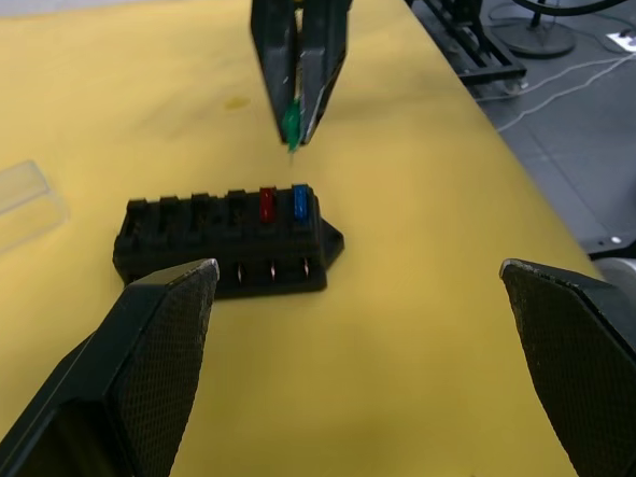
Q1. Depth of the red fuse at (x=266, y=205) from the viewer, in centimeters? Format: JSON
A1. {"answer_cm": 18.9}

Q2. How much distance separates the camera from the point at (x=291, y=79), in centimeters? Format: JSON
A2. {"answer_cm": 15.9}

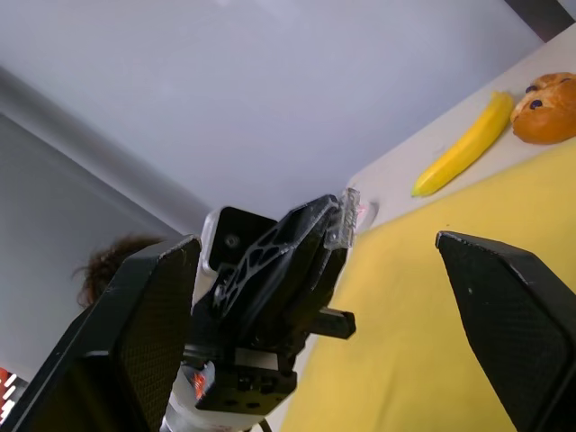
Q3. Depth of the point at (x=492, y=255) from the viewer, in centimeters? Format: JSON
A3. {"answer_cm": 7.6}

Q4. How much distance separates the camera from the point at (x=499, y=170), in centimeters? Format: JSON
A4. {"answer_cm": 39.8}

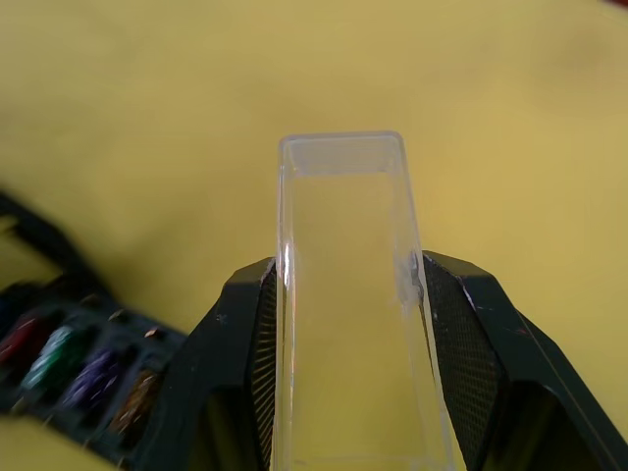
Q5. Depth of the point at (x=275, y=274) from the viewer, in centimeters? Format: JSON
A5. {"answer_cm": 8.9}

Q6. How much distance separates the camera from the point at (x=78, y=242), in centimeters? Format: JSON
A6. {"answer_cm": 18.6}

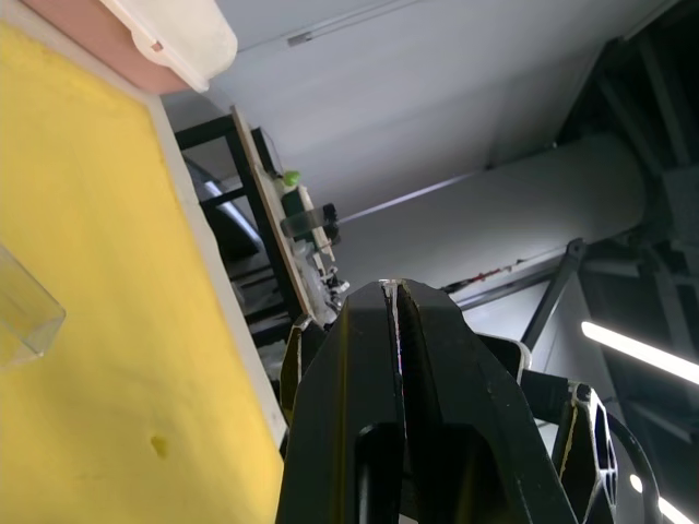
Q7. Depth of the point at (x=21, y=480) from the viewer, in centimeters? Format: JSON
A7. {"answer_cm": 19.8}

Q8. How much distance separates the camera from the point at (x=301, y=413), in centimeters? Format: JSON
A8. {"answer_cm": 6.3}

